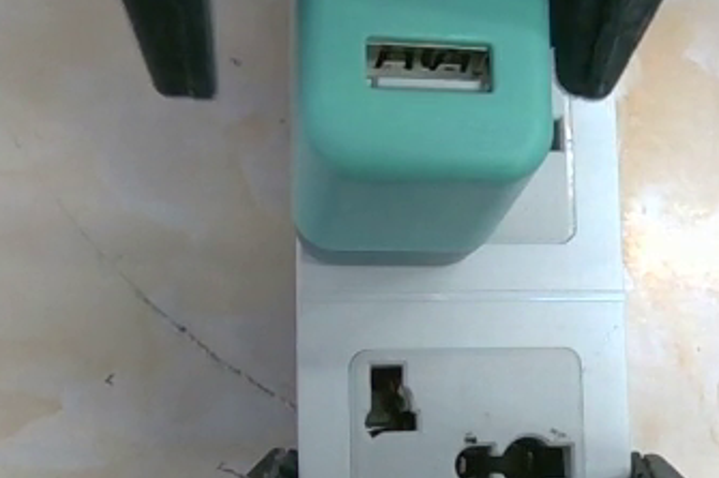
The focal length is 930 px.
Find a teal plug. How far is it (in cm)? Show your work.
Position in the image: (421, 91)
Edge pixels: (297, 53), (550, 53)
Apparent size = 550 - 297 = 253 px
Physical size: about 2.4 cm
Distance from the camera = focal length * physical size / apparent size = 930 * 2.4 / 253 = 8.8 cm
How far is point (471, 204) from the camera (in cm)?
9.9
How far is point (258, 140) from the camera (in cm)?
17.3
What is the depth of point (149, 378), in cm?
16.5
